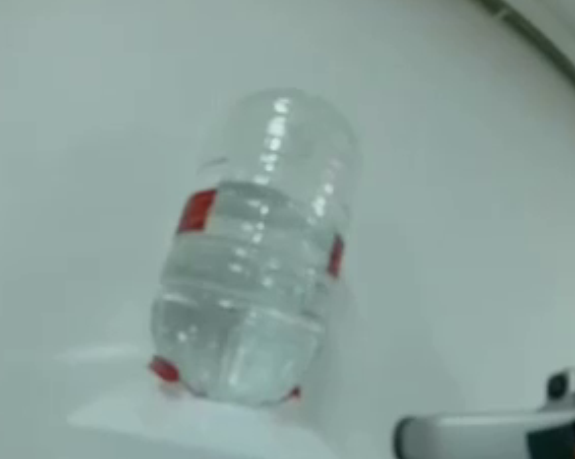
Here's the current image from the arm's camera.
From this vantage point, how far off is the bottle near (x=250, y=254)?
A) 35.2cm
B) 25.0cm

A) 35.2cm

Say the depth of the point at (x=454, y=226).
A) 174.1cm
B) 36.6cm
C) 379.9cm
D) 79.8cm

D) 79.8cm

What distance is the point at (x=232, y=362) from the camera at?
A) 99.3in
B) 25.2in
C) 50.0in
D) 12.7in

D) 12.7in

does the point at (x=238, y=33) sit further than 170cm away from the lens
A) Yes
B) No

B) No

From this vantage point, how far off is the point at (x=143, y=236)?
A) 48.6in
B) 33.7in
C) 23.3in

C) 23.3in

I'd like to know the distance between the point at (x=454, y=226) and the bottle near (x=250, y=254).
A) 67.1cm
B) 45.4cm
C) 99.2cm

A) 67.1cm

